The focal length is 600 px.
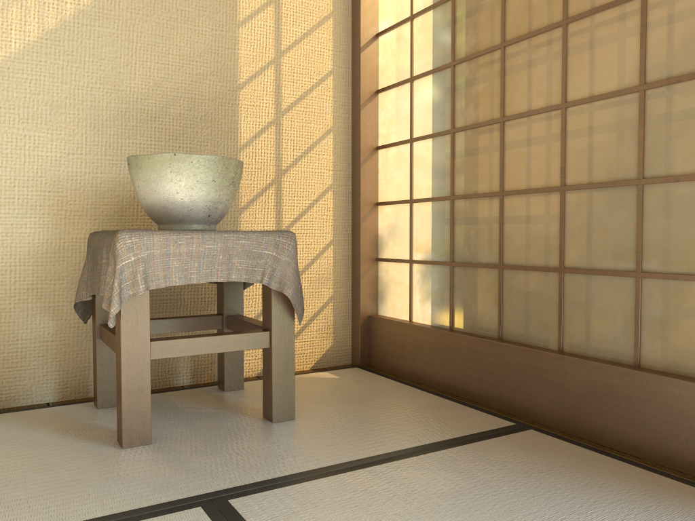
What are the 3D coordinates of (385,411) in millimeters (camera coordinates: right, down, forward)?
(124, 496, 1976)

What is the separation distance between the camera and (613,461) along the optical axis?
153 cm

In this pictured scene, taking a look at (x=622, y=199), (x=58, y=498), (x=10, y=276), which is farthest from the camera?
(x=10, y=276)

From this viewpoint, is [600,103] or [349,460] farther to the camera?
[600,103]

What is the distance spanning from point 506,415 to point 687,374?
601 mm

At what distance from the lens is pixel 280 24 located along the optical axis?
2.52 meters

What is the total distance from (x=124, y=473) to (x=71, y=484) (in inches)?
4.6

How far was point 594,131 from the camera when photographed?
1736 millimetres

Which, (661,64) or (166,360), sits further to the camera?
(166,360)

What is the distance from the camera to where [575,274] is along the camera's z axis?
71.1 inches

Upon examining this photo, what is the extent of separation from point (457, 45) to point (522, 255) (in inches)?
32.9

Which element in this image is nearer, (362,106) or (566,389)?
(566,389)

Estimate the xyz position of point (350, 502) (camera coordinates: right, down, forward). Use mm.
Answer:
(7, 522, 1299)

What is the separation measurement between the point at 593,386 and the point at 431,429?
18.8 inches

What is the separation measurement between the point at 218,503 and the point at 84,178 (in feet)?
4.46

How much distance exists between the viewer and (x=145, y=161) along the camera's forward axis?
178 centimetres

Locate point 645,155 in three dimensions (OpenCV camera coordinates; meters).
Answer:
(0.79, -0.28, 1.60)

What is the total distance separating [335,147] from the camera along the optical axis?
2674 millimetres

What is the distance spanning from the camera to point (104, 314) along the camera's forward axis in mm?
2002

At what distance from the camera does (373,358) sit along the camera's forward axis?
2.68 metres

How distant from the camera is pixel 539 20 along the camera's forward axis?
1899 mm

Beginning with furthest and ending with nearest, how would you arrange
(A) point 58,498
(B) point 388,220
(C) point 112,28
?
(B) point 388,220 → (C) point 112,28 → (A) point 58,498

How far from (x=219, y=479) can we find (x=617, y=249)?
1.22 meters
